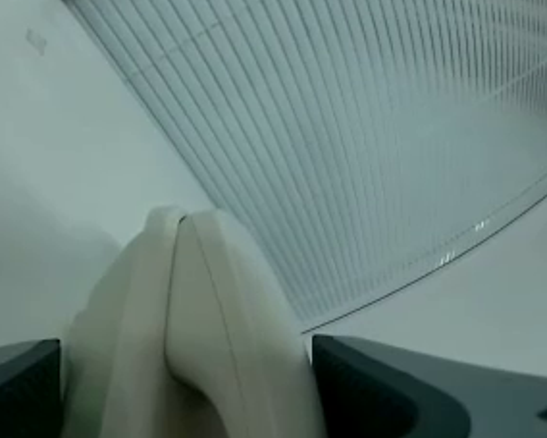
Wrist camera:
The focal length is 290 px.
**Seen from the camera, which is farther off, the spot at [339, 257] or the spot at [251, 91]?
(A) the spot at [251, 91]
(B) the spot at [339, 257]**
(B) the spot at [339, 257]

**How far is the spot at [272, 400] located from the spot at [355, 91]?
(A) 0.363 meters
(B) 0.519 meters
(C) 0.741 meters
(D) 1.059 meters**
(B) 0.519 meters

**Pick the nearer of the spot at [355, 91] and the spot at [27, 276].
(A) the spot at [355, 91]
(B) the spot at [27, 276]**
(B) the spot at [27, 276]

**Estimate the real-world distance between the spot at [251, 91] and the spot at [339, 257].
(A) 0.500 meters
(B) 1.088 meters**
(A) 0.500 meters

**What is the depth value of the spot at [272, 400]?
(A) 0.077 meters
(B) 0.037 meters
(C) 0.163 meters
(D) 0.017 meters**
(A) 0.077 meters

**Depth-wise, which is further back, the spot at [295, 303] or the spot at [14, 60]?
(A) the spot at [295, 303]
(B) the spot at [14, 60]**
(A) the spot at [295, 303]

